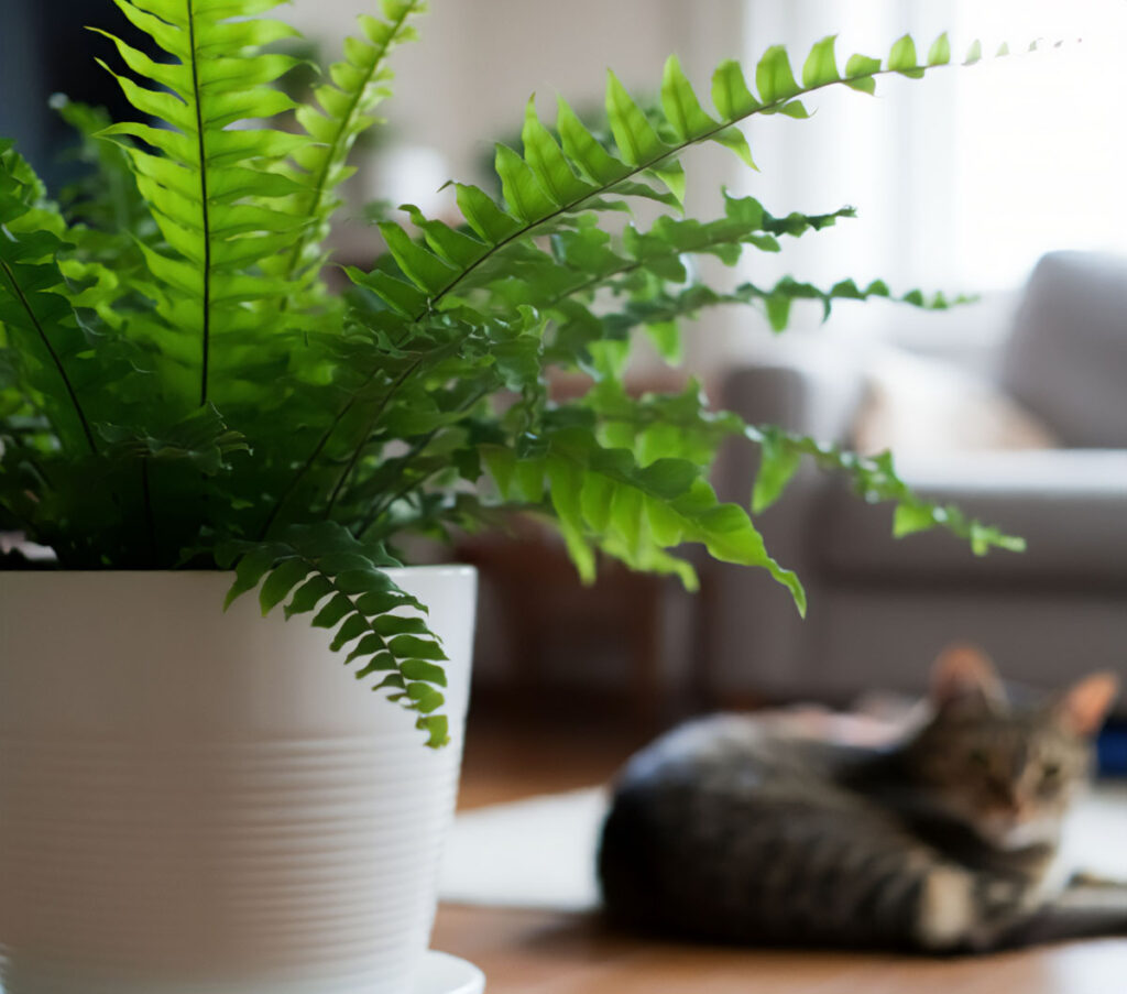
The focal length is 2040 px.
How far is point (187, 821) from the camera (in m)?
0.775
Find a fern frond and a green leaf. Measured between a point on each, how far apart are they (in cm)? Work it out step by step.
Fern frond: pixel (634, 164), depth ≈ 73.6 cm
Green leaf: pixel (550, 161), depth ≈ 73.5 cm
Difference in the image plane ≈ 3.0 cm
Depth difference = 73.6 − 73.5 = 0.1 cm
Straight-line distance = √(difference in the image plane² + depth difference²) = √(3.0² + 0.1²) = 3.0 cm
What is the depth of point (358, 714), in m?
0.792
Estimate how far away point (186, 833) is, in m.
0.775
